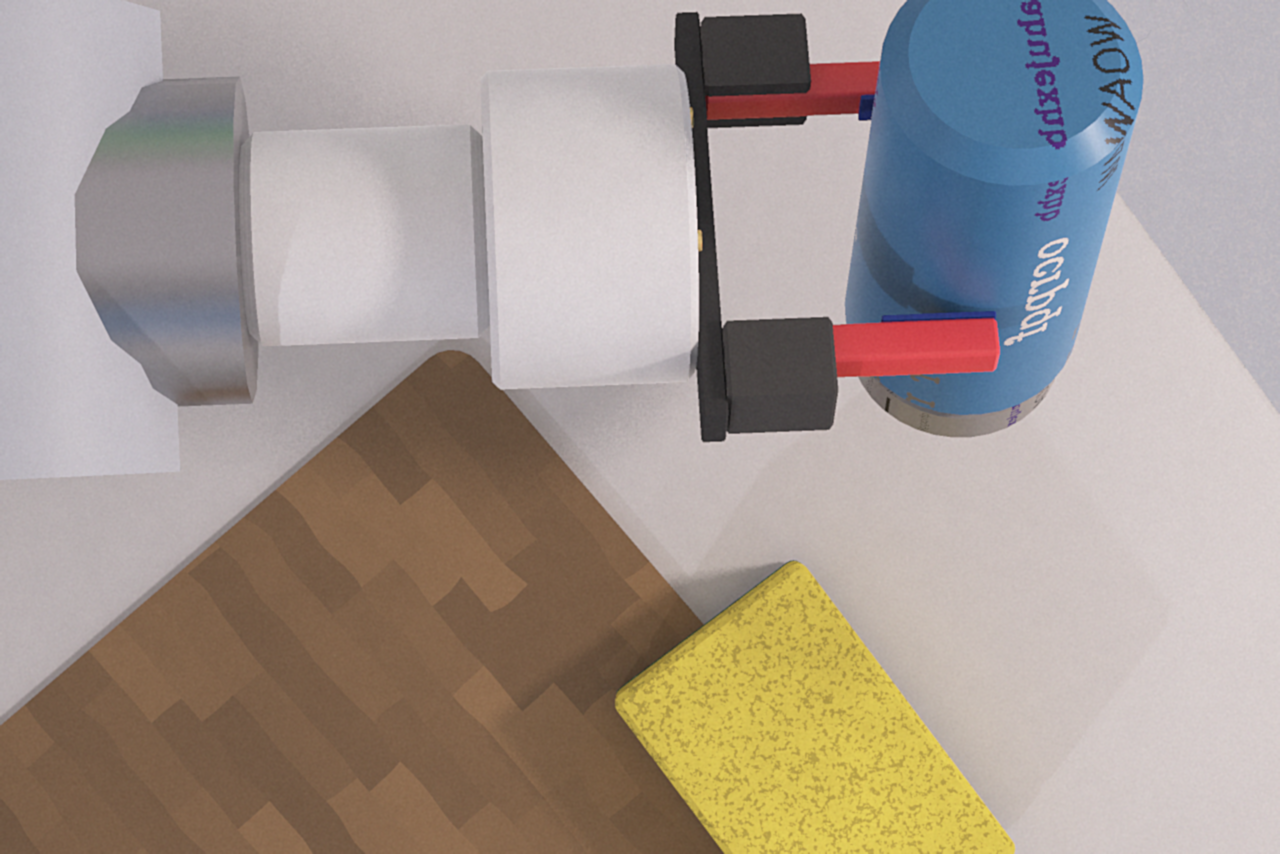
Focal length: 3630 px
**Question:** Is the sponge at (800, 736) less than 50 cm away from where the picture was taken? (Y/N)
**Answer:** N

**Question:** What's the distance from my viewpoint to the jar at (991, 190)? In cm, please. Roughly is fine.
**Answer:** 82

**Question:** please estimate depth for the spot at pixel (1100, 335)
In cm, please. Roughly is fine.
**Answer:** 105

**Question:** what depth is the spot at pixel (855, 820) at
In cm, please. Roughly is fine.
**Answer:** 101

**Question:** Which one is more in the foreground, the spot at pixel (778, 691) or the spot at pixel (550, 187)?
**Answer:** spot at pixel (550, 187)

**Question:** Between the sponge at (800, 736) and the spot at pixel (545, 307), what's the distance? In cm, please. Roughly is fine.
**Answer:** 21

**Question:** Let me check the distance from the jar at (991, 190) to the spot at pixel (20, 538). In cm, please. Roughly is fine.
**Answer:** 35

